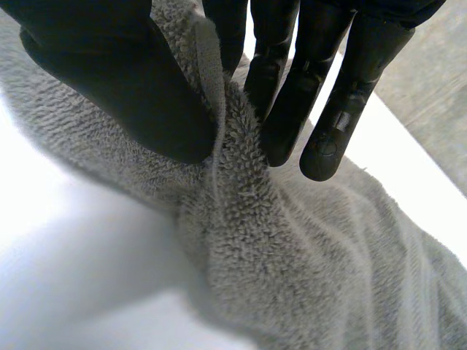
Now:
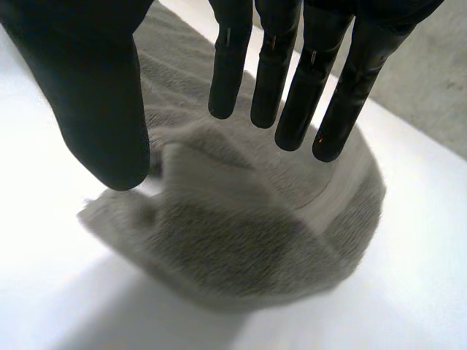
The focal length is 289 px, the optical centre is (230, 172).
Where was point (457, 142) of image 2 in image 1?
out of view
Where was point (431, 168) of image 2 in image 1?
out of view
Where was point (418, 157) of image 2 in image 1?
out of view
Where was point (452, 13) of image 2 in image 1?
out of view
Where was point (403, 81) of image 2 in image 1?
out of view
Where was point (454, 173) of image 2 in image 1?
out of view
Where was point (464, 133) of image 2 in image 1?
out of view
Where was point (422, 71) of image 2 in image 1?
out of view
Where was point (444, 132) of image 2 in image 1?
out of view
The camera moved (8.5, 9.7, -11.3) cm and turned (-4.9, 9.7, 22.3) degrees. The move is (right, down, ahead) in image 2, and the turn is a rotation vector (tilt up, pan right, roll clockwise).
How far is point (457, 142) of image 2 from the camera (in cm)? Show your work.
In image 1: out of view, so can't triangulate
Depth by eye ~ 62.4 cm
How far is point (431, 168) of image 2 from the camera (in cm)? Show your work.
In image 1: out of view, so can't triangulate
Depth by eye ~ 52.5 cm
